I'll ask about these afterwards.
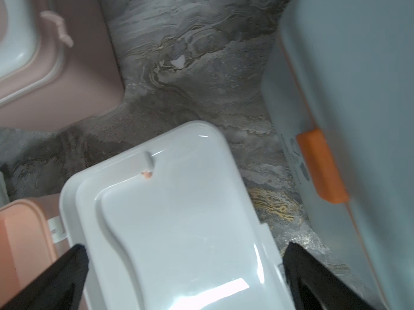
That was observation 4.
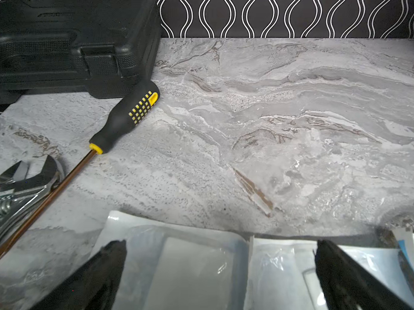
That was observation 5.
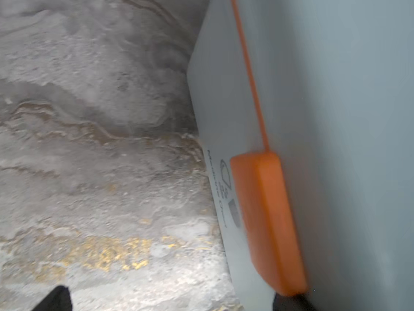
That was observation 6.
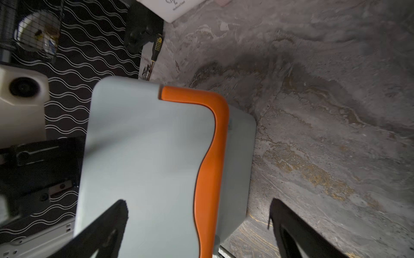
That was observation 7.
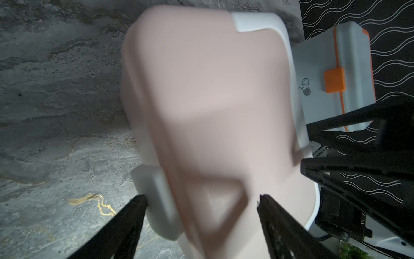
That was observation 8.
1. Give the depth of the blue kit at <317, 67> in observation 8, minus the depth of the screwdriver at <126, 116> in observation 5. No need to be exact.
13 cm
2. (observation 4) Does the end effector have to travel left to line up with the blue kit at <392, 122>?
no
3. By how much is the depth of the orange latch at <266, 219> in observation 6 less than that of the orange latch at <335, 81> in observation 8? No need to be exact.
22 cm
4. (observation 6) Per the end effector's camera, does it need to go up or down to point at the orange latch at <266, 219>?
up
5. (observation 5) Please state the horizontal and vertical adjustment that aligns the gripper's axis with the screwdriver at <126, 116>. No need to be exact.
left by 10 cm, up by 2 cm
